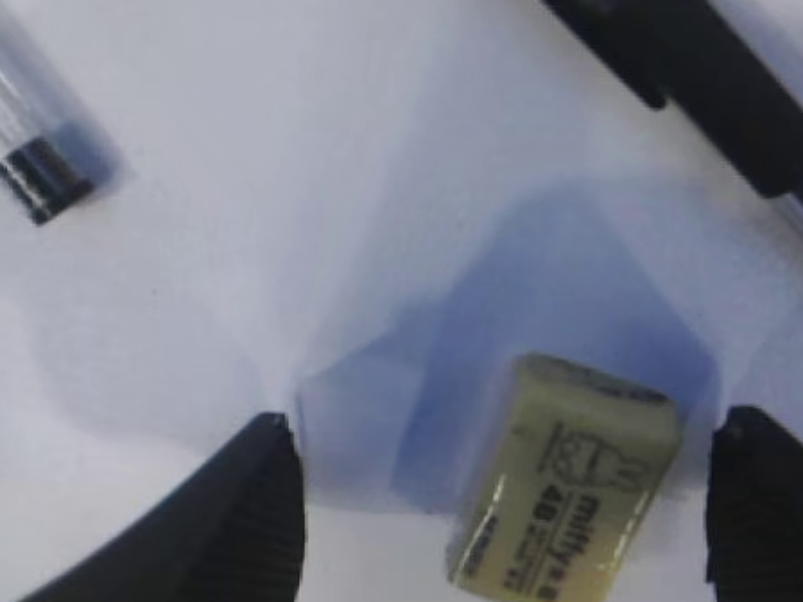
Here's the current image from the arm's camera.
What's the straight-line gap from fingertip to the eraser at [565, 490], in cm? 1.2 centimeters.
